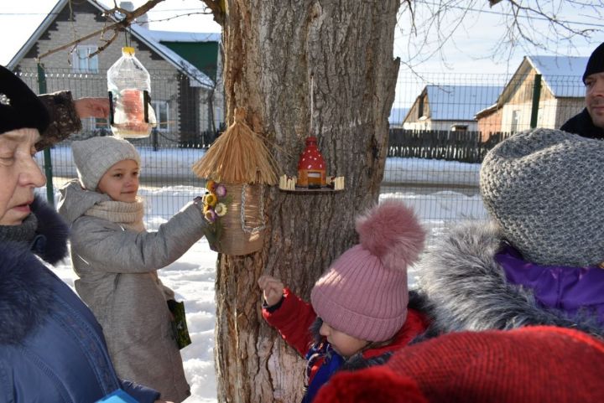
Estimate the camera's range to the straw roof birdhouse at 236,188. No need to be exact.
161 cm
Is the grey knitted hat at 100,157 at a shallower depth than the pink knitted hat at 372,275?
no
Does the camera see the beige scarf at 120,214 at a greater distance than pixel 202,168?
yes
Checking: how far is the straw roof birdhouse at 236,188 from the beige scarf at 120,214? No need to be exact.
53 cm
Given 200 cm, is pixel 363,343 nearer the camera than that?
yes
